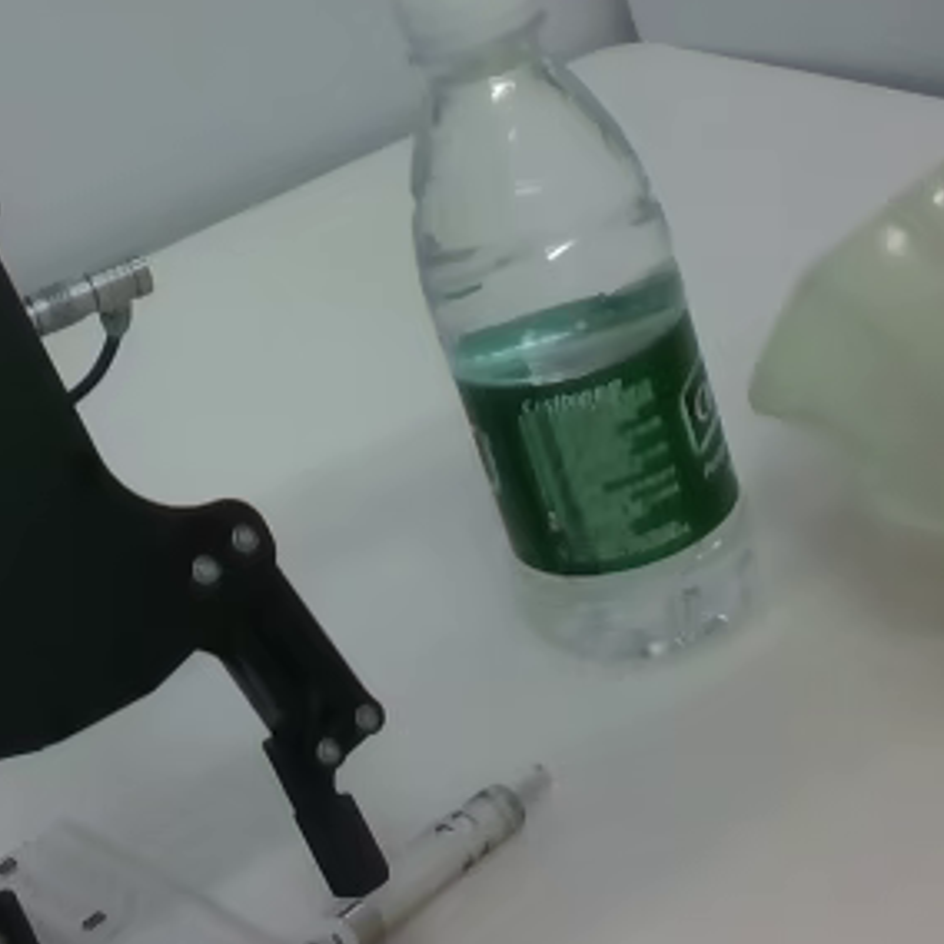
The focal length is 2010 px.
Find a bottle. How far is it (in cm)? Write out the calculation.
Pixel: (550, 267)
Opposite edges: (440, 335), (677, 267)
Size in pixels = sqrt((677 - 440)^2 + (335 - 267)^2) = 247 px
Real size ≈ 5.7 cm
Distance = focal length * real size / size in pixels = 2010 * 5.7 / 247 = 46.4 cm
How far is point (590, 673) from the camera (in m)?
0.50
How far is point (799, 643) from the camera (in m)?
0.48
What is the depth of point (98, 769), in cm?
53.0
